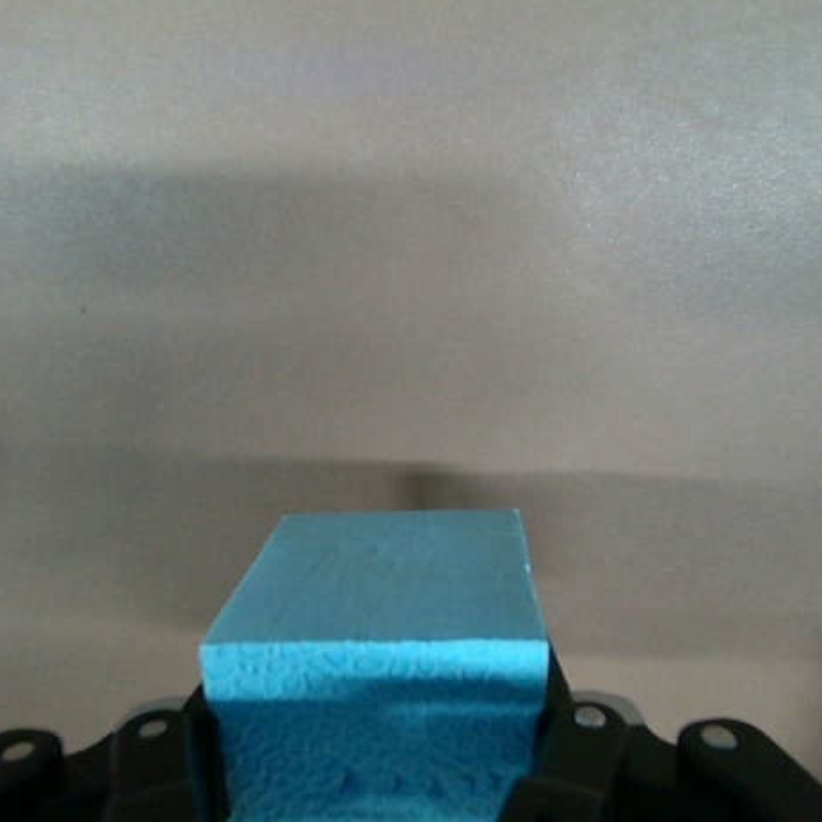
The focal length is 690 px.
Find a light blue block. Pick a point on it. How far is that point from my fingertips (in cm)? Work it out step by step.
Where the fingertips would meet: at (392, 648), depth ~ 16.4 cm
Light blue block: at (376, 652), depth ~ 11.2 cm
Ahead = object depth - fingertip depth = 11.2 - 16.4 = -5.2 cm
Right of the fingertips ~ 0.1 cm
Down from the fingertips ~ -1.8 cm
Distance = sqrt(ahead**2 + right**2 + down**2) = sqrt((-5.2)**2 + 0.1**2 + (-1.8)**2) = 5.5 cm
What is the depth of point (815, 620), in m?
0.22
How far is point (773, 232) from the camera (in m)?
0.19
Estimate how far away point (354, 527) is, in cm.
16.4
